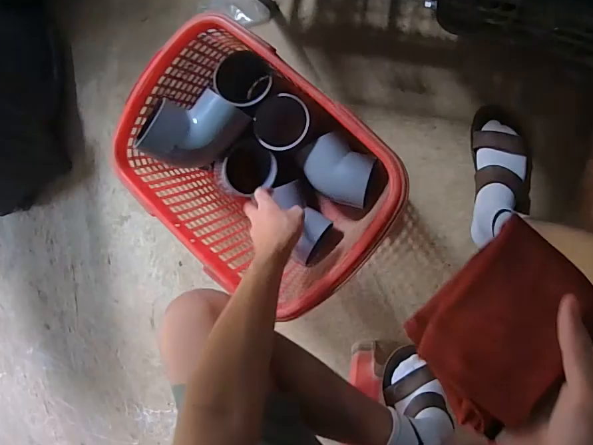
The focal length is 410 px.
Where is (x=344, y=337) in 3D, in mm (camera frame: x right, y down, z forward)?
(99, 243, 836)

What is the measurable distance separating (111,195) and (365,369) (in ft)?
2.40

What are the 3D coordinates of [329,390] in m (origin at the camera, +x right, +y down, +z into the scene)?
(0.040, 0.212, 0.488)

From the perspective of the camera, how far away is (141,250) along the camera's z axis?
0.95 m

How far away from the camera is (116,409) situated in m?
1.12

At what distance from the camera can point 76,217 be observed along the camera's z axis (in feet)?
3.36

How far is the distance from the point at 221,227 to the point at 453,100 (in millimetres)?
478

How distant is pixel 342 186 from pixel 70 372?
111.2cm

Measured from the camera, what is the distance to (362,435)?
48.5cm

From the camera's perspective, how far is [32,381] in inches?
49.05

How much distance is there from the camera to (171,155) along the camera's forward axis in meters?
0.62

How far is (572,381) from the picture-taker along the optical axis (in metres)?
0.18

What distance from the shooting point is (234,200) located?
31.31 inches

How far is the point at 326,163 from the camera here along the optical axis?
68.7 cm

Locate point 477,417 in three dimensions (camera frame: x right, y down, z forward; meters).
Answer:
(0.115, 0.123, 0.221)

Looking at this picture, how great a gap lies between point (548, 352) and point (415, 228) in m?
0.57

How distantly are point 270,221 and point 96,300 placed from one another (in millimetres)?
765
